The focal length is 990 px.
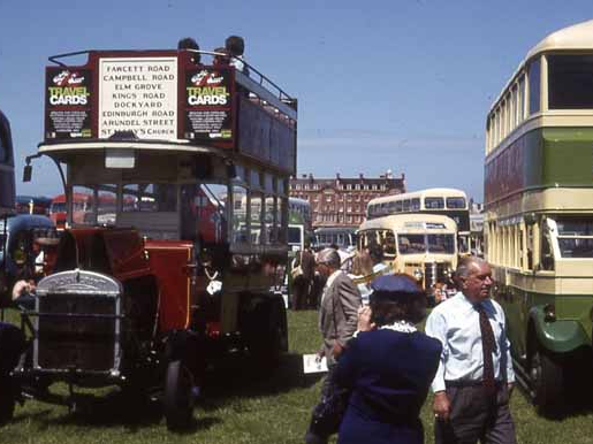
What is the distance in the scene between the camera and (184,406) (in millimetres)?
9248

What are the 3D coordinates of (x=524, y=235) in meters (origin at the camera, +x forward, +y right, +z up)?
(11.46, 2.65, -0.15)

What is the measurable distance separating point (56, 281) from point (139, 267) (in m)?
0.95

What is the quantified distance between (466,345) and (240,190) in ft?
19.8

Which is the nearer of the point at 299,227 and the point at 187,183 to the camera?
the point at 187,183

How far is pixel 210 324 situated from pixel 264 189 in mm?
2771

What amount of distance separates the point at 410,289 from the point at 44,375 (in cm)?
514

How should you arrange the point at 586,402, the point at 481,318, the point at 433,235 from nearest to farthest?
the point at 481,318, the point at 586,402, the point at 433,235

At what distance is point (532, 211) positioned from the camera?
35.7ft

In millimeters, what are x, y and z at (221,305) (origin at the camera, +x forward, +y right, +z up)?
(10919, -817, -913)

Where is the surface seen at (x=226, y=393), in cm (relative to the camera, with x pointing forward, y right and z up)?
(1168, -82, -201)

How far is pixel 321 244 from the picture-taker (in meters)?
55.7

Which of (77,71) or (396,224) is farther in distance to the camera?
(396,224)

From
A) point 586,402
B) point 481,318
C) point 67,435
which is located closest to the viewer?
point 481,318

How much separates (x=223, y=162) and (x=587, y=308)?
4253 millimetres

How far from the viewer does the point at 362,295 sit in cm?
895

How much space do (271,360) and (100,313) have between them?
14.8 feet

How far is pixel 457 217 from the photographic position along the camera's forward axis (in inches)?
1493

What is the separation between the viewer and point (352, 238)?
48.6 meters

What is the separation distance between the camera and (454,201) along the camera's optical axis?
3837cm

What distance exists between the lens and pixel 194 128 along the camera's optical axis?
10.9m

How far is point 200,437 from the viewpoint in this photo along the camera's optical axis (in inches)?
359

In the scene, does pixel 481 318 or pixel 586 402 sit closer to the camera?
pixel 481 318
